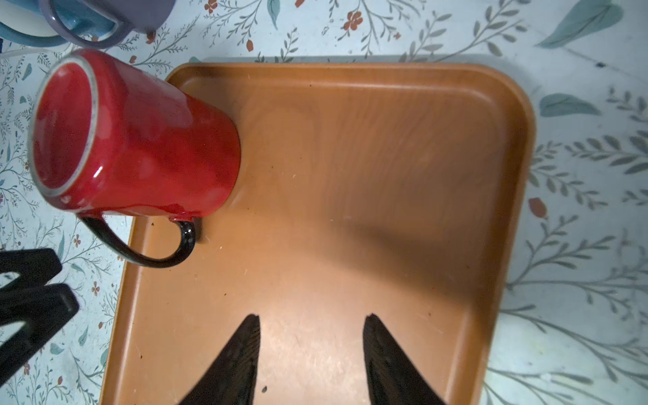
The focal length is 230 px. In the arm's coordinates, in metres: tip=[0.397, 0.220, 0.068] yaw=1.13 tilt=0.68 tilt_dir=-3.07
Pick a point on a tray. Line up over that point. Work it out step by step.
Tray: pixel (365, 220)
Spot straight below the gripper: (341, 292)
Offset right in the picture ≈ 0.017 m
Offset up in the picture ≈ 0.042 m
Picture right, in the arm's axes = (cos(yaw), sin(yaw)) = (cos(1.13), sin(1.13)) = (0.427, 0.904)
Picture up, in the arm's axes = (-sin(yaw), cos(yaw)) = (-0.904, 0.427)
Move = offset right · picture right + offset up · picture up = 0.017 · (0.427, 0.904) + 0.042 · (-0.904, 0.427) = (-0.031, 0.033) m
Target = tip + move = (0.397, 0.220) + (-0.031, 0.033) = (0.366, 0.253) m
Distance to move = √((-0.031)² + 0.033²) = 0.045 m
Lined up before the move (within 0.02 m)? 0.045 ≥ 0.02, so no
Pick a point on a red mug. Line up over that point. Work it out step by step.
Red mug: pixel (133, 149)
Spot straight below the gripper: (341, 292)
Offset right in the picture ≈ -0.082 m
Offset up in the picture ≈ 0.074 m
Picture right, in the arm's axes = (cos(yaw), sin(yaw)) = (cos(1.13), sin(1.13)) = (0.427, 0.904)
Picture up, in the arm's axes = (-sin(yaw), cos(yaw)) = (-0.904, 0.427)
Move = offset right · picture right + offset up · picture up = -0.082 · (0.427, 0.904) + 0.074 · (-0.904, 0.427) = (-0.102, -0.043) m
Target = tip + move = (0.397, 0.220) + (-0.102, -0.043) = (0.295, 0.177) m
Distance to move = √((-0.102)² + (-0.043)²) = 0.111 m
Lined up before the move (within 0.02 m)? 0.111 ≥ 0.02, so no
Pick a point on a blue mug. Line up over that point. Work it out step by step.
Blue mug: pixel (86, 23)
Spot straight below the gripper: (341, 292)
Offset right in the picture ≈ -0.265 m
Offset up in the picture ≈ 0.242 m
Picture right, in the arm's axes = (cos(yaw), sin(yaw)) = (cos(1.13), sin(1.13)) = (0.427, 0.904)
Picture up, in the arm's axes = (-sin(yaw), cos(yaw)) = (-0.904, 0.427)
Move = offset right · picture right + offset up · picture up = -0.265 · (0.427, 0.904) + 0.242 · (-0.904, 0.427) = (-0.332, -0.136) m
Target = tip + move = (0.397, 0.220) + (-0.332, -0.136) = (0.065, 0.084) m
Distance to move = √((-0.332)² + (-0.136)²) = 0.359 m
Lined up before the move (within 0.02 m)? 0.359 ≥ 0.02, so no
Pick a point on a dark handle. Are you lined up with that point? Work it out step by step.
Dark handle: pixel (95, 224)
Spot straight below the gripper: (341, 292)
Offset right in the picture ≈ -0.119 m
Offset up in the picture ≈ 0.041 m
Picture right, in the arm's axes = (cos(yaw), sin(yaw)) = (cos(1.13), sin(1.13)) = (0.427, 0.904)
Picture up, in the arm's axes = (-sin(yaw), cos(yaw)) = (-0.904, 0.427)
Move = offset right · picture right + offset up · picture up = -0.119 · (0.427, 0.904) + 0.041 · (-0.904, 0.427) = (-0.088, -0.090) m
Target = tip + move = (0.397, 0.220) + (-0.088, -0.090) = (0.309, 0.130) m
Distance to move = √((-0.088)² + (-0.090)²) = 0.126 m
Lined up (within 0.02 m)? 0.126 ≥ 0.02, so no
